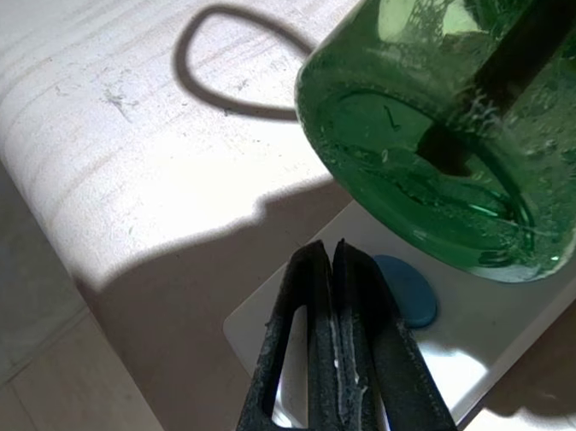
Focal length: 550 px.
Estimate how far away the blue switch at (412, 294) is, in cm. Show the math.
True size ≈ 1.8 cm
Edge pixels: (394, 257), (428, 326)
Size in the image = √((428 - 394)² + (326 - 257)²) = 77 px
Depth = focal length · true size / size in the image = 550 · 1.8 / 77 = 12.9 cm
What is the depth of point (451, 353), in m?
0.13
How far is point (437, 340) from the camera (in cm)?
13.0
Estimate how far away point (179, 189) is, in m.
0.20
